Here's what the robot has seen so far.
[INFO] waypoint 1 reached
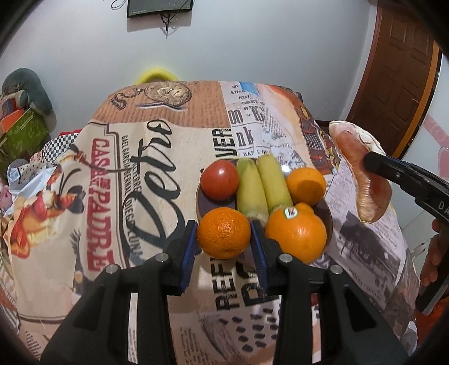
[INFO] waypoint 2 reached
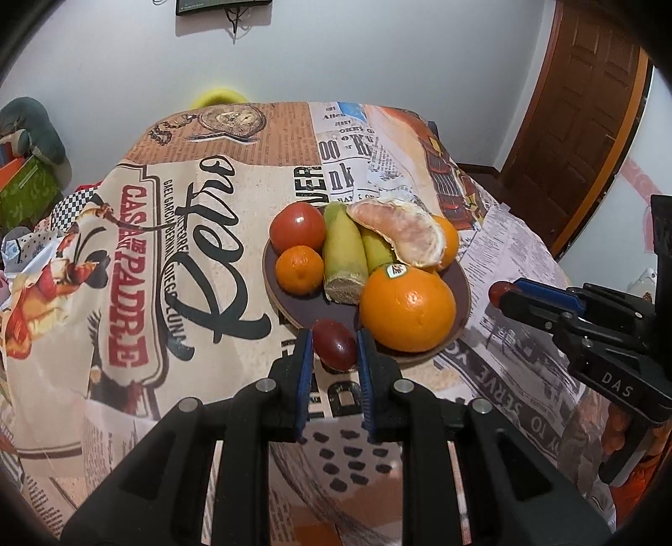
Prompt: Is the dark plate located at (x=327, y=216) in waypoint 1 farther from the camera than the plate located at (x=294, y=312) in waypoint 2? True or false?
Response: true

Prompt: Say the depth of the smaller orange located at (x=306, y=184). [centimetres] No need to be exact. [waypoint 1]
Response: 22 centimetres

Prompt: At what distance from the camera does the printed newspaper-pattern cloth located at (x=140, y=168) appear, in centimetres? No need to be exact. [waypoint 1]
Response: 24 centimetres

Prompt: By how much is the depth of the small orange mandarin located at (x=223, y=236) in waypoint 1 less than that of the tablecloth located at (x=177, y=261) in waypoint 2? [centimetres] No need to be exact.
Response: 11 centimetres

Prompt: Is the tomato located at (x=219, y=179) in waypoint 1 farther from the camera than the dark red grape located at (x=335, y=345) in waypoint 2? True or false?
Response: true

